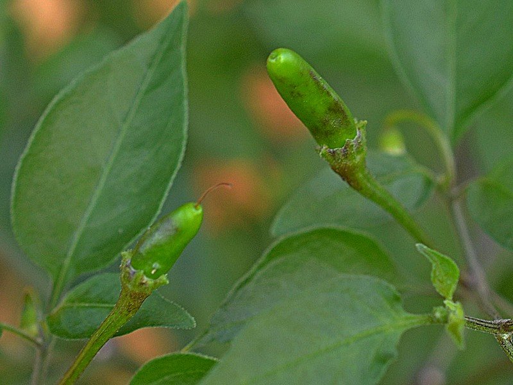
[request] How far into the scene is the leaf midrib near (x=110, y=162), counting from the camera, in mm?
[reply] About 148 millimetres.
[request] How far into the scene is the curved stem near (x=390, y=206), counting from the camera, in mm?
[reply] About 141 millimetres.
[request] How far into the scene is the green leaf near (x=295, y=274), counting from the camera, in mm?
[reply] About 143 millimetres.
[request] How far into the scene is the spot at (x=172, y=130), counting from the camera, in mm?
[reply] About 145 millimetres.
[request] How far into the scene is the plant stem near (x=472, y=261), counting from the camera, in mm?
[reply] About 161 millimetres.
